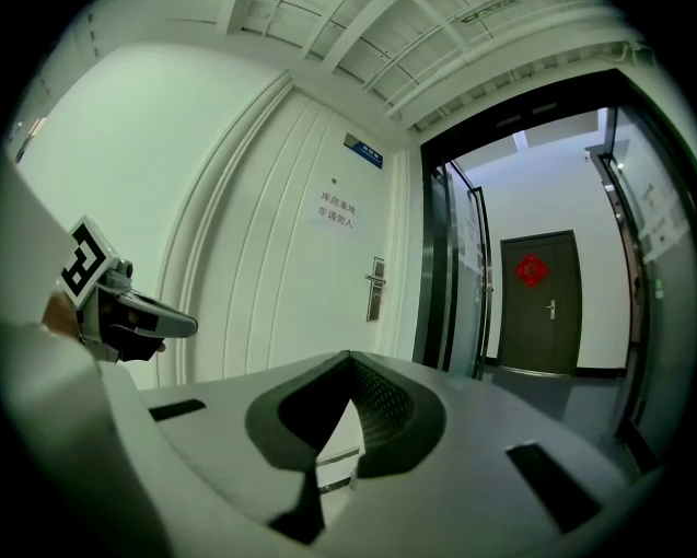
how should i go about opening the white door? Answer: grip the metal handle on its right side and turn it gently before moving the door, as it may be locked.
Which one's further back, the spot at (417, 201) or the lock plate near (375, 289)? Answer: The farther one is the spot at (417, 201).
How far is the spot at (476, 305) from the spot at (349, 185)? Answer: That's roughly 1.351 m.
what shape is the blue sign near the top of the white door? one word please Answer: rectangular
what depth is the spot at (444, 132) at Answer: I'd say 1.033 m.
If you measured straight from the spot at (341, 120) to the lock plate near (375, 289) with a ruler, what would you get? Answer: approx 1.059 m
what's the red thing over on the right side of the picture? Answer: it's a red decoration stuck on a dark door.
